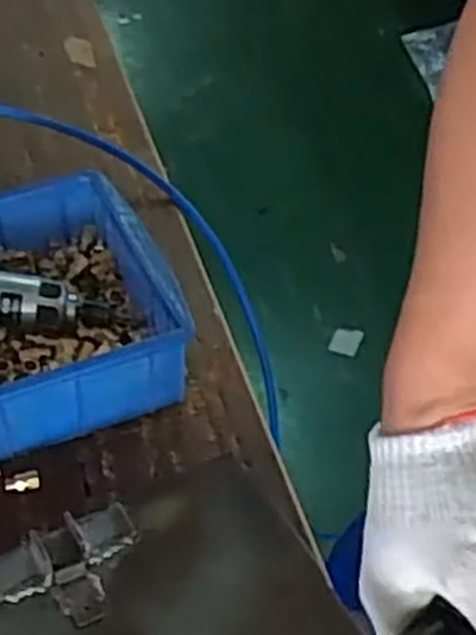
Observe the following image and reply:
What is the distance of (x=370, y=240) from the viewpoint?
1.987m

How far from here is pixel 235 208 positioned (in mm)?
2063

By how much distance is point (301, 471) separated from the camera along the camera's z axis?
166.3 centimetres

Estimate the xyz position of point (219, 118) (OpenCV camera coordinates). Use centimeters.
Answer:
(-4.6, -45.6, 225.0)

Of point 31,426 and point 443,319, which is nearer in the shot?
point 443,319

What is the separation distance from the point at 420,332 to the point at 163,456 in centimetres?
27.8

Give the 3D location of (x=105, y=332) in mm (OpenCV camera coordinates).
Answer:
(-99, 11, 699)

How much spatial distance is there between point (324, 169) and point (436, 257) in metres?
1.689

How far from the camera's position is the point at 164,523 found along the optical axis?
618 mm

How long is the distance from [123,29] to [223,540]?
6.656 ft

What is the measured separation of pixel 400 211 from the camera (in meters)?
2.032

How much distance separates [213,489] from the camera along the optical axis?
2.114 feet

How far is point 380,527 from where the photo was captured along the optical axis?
450 millimetres

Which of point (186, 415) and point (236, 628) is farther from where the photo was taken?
point (186, 415)

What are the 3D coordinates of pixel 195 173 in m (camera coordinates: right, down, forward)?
(-0.094, -0.312, 2.106)

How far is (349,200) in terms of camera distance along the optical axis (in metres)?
2.061

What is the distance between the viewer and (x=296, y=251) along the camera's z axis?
6.412 ft

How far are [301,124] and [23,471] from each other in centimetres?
168.5

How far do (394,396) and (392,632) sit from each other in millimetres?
114

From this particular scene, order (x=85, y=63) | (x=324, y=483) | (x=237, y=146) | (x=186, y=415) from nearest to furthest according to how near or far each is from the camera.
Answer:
(x=186, y=415) < (x=85, y=63) < (x=324, y=483) < (x=237, y=146)

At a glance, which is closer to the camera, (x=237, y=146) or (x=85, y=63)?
(x=85, y=63)

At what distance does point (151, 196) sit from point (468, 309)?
18.93 inches

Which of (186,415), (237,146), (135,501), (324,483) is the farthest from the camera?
(237,146)
